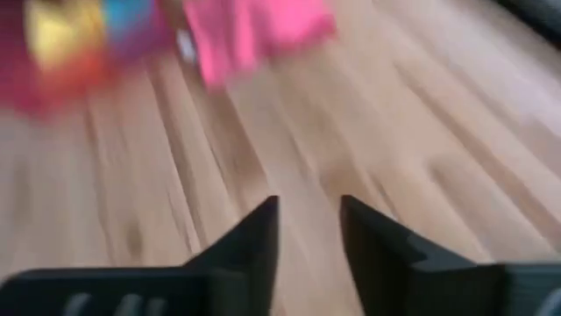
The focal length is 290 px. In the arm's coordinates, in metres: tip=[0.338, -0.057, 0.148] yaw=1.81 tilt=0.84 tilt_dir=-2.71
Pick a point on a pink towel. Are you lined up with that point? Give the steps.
Pink towel: pixel (246, 30)
Going straight down, the gripper lands at: (335, 259)
Offset right in the image ≈ -0.090 m
Offset up in the image ≈ 0.281 m
Image right, in the arm's axes = (cos(yaw), sin(yaw)) = (cos(1.81), sin(1.81)) = (-0.237, 0.972)
Image up, in the arm's axes = (-sin(yaw), cos(yaw)) = (-0.972, -0.237)
Move = offset right * image right + offset up * image up = -0.090 * (-0.237, 0.972) + 0.281 * (-0.972, -0.237) = (-0.252, -0.154) m
Goal = tip + move = (0.338, -0.057) + (-0.252, -0.154) = (0.086, -0.211) m
Distance to move = sqrt((-0.252)^2 + (-0.154)^2) = 0.295 m
Lined up (within 0.02 m)? 0.295 >= 0.02, so no
